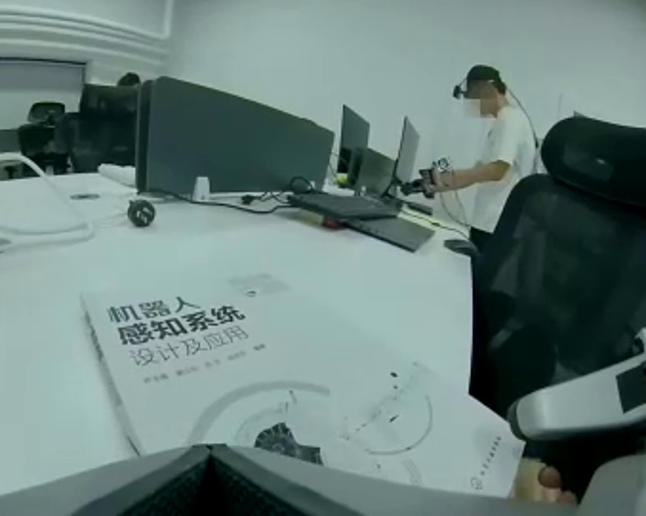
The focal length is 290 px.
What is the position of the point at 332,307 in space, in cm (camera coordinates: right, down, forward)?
(1.0, 4.9, 29.3)

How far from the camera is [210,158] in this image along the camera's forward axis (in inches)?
24.49

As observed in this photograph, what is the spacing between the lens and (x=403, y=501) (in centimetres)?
6.1

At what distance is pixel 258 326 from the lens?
0.207 m

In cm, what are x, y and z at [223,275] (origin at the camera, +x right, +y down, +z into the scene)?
(-10.2, 1.7, 29.1)

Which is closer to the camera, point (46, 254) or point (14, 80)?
point (46, 254)

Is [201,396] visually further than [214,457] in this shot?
Yes

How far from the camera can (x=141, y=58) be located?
8.909 ft

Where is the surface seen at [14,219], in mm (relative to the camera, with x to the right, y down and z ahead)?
(-478, -89, 289)

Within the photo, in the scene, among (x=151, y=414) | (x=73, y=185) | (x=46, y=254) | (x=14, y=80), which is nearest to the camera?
(x=151, y=414)

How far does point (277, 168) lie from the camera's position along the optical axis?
0.870 meters

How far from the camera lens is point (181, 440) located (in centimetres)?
10.8

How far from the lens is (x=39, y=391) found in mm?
90

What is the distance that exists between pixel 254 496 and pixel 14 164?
311.3 centimetres

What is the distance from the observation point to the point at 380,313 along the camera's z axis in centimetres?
31.6

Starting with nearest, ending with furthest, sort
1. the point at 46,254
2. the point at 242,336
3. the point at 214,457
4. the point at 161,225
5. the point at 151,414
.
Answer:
1. the point at 214,457
2. the point at 151,414
3. the point at 242,336
4. the point at 46,254
5. the point at 161,225

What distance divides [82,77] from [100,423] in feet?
13.313

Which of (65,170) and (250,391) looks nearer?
(250,391)

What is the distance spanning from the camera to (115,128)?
1087mm

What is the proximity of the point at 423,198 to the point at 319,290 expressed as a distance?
212.1 centimetres

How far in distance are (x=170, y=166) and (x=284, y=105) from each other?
7.920 ft

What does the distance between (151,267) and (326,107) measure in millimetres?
2588

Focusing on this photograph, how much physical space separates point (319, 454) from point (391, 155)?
97.70 inches
